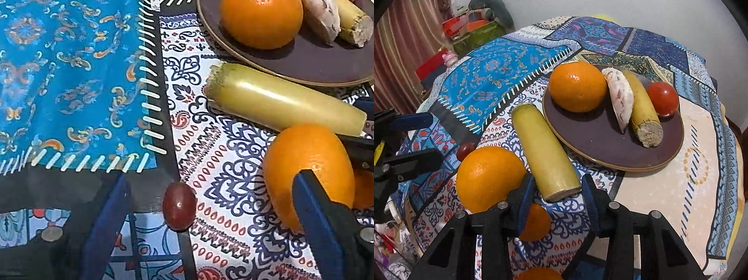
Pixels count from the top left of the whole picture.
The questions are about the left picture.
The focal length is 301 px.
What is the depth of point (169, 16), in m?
0.265
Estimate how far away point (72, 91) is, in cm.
20.5
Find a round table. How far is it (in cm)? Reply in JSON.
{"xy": [36, 56], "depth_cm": 21.5}
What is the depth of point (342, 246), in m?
0.070
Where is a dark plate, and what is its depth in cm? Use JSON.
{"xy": [309, 61], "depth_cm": 24.2}
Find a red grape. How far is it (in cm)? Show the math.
Location: (179, 207)
Edge pixels: (162, 204), (196, 208)
Size in pixels = sqrt((196 - 162)**2 + (208 - 204)**2) = 34 px
Actual size ~ 1.9 cm
Depth = focal length * actual size / size in pixels = 301 * 1.9 / 34 = 16.8 cm
